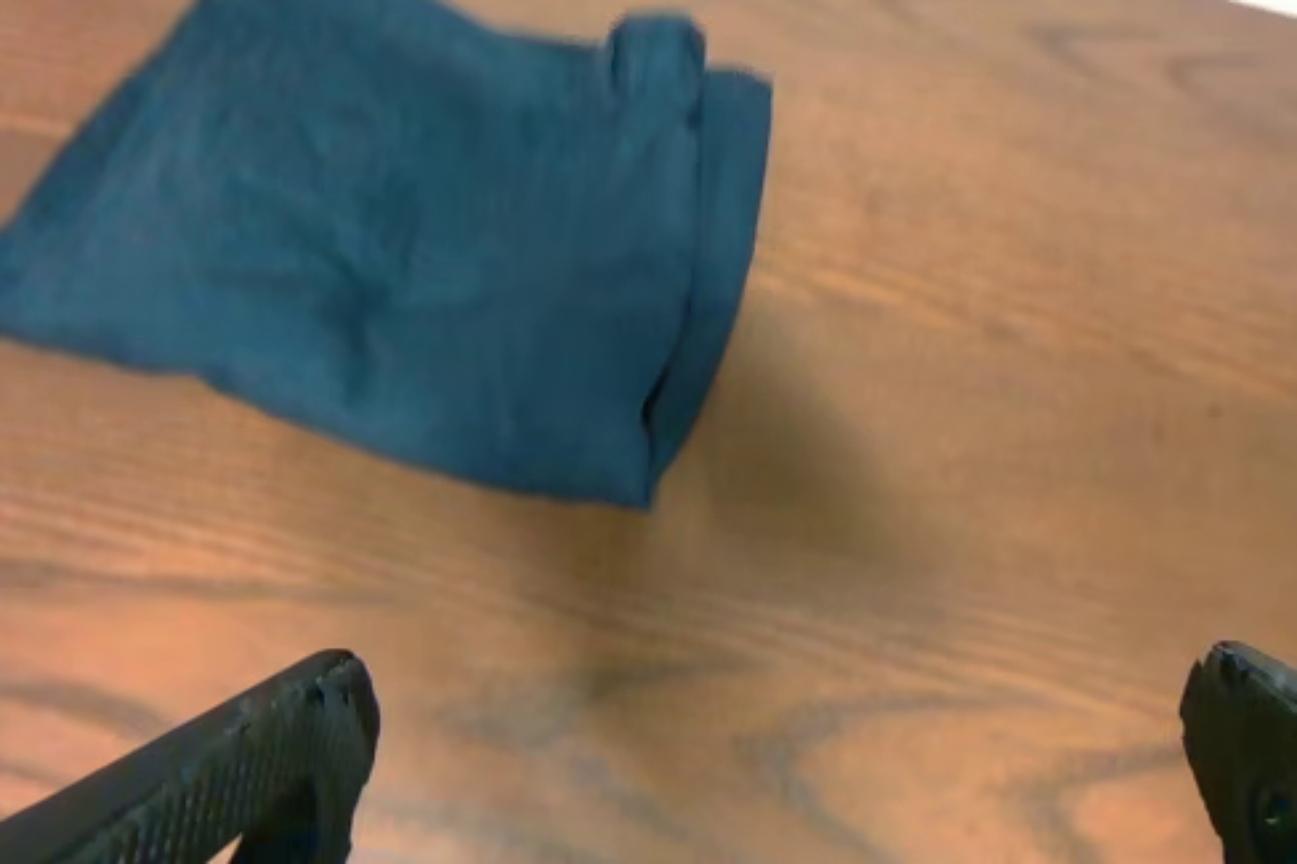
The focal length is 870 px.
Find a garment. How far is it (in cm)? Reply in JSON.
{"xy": [394, 214], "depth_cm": 38.5}
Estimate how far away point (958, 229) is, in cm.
48.1
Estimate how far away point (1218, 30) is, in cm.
61.4
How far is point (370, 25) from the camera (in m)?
0.421
